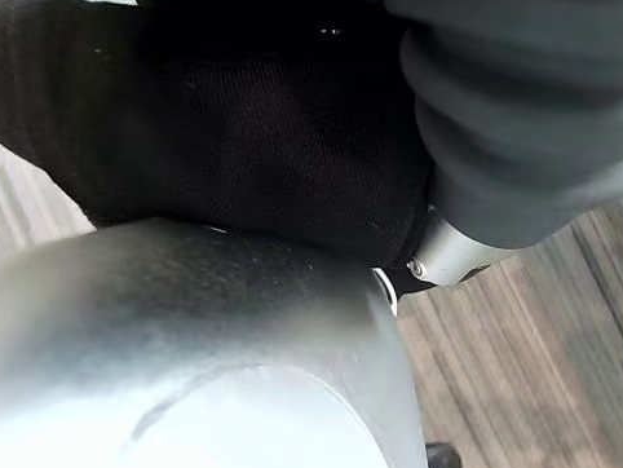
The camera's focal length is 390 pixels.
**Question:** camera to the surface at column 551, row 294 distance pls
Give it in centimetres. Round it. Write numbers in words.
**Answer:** sixty-five centimetres

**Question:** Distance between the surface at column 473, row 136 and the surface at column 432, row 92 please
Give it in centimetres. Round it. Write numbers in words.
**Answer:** one centimetre

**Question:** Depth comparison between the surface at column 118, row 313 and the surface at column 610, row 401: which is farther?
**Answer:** the surface at column 610, row 401

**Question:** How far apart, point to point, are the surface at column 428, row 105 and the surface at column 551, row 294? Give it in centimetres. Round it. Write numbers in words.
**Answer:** seventy-one centimetres

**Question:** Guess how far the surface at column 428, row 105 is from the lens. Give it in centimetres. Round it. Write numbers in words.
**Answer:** seven centimetres

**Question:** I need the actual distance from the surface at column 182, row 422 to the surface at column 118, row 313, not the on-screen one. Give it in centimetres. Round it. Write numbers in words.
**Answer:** three centimetres

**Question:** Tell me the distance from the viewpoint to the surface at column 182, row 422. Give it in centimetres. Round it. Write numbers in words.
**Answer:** ten centimetres

